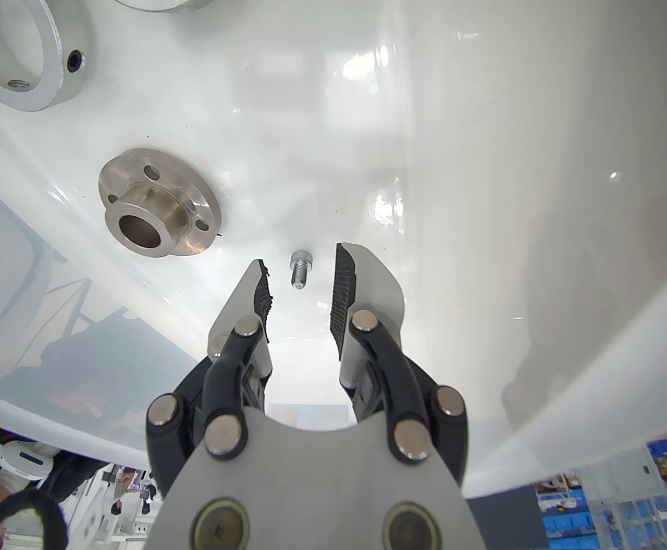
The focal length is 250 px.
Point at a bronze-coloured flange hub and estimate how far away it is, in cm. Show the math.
Position in the image: (157, 209)
Edges: (157, 150), (162, 257)
Size in the image = √((162 − 157)² + (257 − 150)²) = 107 px
True size ≈ 4.7 cm
Distance from the camera = focal length × true size / size in the image = 250 × 4.7 / 107 = 11.0 cm
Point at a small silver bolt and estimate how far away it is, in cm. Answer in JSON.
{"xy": [298, 270], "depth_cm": 13.4}
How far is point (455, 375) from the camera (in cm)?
24.8
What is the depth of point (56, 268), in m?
0.176
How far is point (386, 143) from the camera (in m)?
0.095
